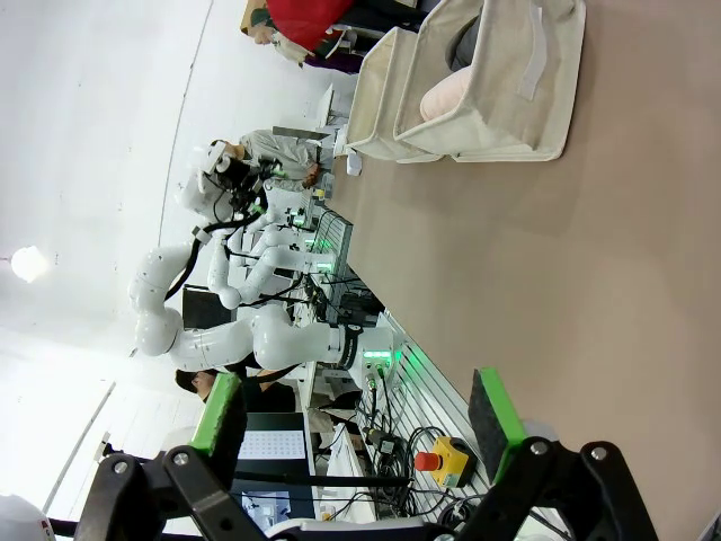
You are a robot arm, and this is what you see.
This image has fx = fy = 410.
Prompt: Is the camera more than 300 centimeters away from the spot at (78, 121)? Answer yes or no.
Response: yes

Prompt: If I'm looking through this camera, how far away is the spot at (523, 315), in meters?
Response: Estimated at 0.438 meters.

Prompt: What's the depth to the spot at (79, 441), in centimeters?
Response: The camera is 282.3 centimeters from the spot at (79, 441).

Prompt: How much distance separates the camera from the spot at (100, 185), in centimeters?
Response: Maybe 431.5 centimeters.

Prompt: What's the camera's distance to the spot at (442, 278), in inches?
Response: Roughly 25.4 inches from the viewpoint.

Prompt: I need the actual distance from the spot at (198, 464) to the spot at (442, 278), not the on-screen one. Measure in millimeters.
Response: approx 585 millimeters

